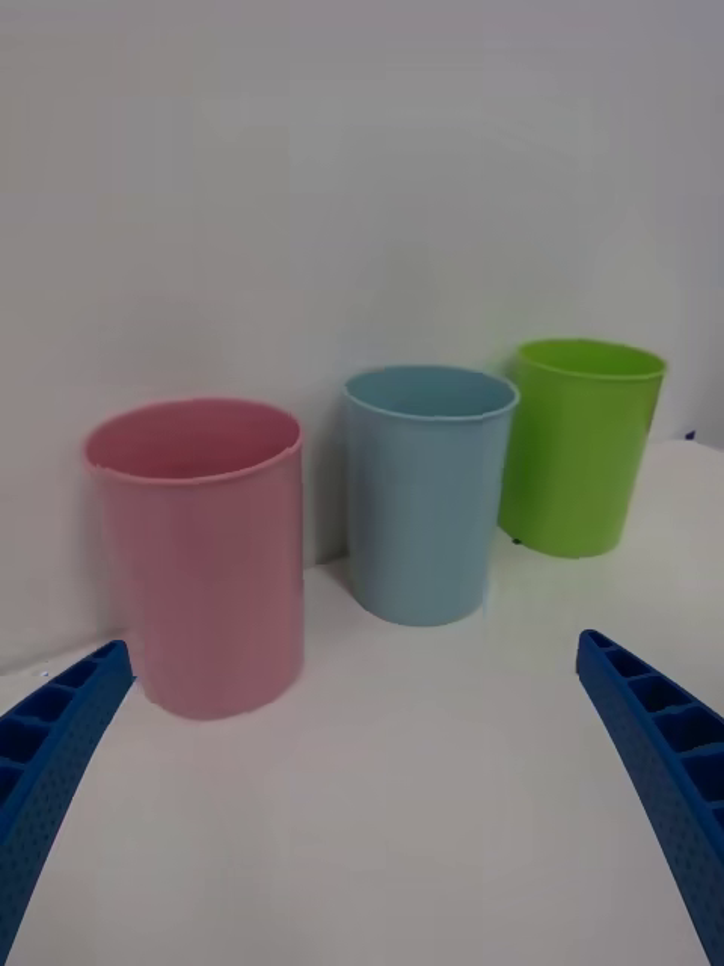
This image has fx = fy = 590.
[INFO] the light blue bin at (x=426, y=468) major axis length: 10 inches
[INFO] est. length of the pink bin at (x=204, y=529): 11 inches
[INFO] the pink bin at (x=204, y=529) width estimate: 6 inches
[INFO] the pink bin at (x=204, y=529) / the light blue bin at (x=426, y=468) distance: 8 inches
